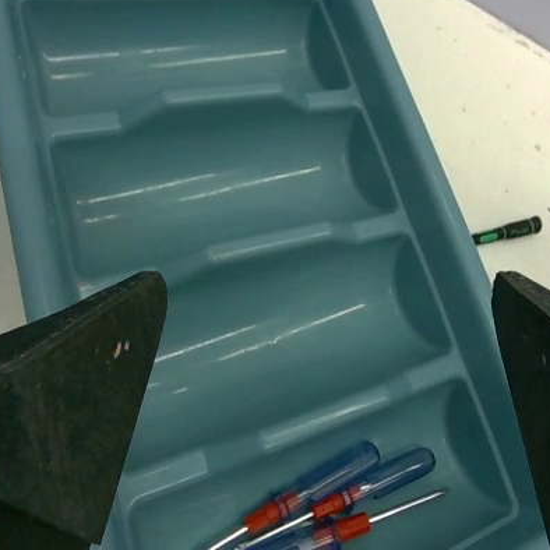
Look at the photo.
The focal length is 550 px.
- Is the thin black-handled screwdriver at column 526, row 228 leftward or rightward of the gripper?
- Right.
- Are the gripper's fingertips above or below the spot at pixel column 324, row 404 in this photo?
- Above.
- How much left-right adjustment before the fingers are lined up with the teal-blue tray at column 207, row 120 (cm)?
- 10.0 centimeters to the left.
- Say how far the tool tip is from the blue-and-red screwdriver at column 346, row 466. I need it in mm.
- Approximately 278 millimeters.
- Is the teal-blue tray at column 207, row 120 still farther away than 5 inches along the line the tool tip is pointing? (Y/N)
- Y.
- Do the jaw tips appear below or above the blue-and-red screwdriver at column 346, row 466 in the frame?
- Above.
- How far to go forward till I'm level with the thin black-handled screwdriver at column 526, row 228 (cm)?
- Approximately 25.8 centimeters.
